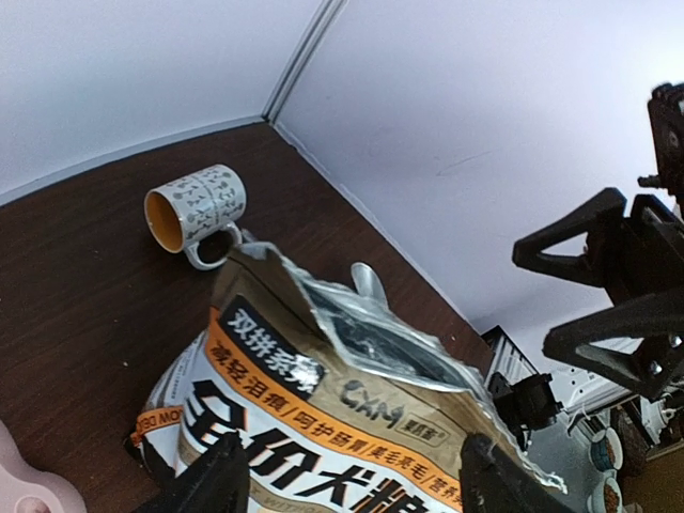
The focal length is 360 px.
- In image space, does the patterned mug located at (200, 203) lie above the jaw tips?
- Yes.
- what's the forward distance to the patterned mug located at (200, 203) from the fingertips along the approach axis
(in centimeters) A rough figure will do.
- About 34 centimeters along the axis.
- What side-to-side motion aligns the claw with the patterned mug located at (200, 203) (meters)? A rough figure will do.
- Close to 0.19 meters to the left.
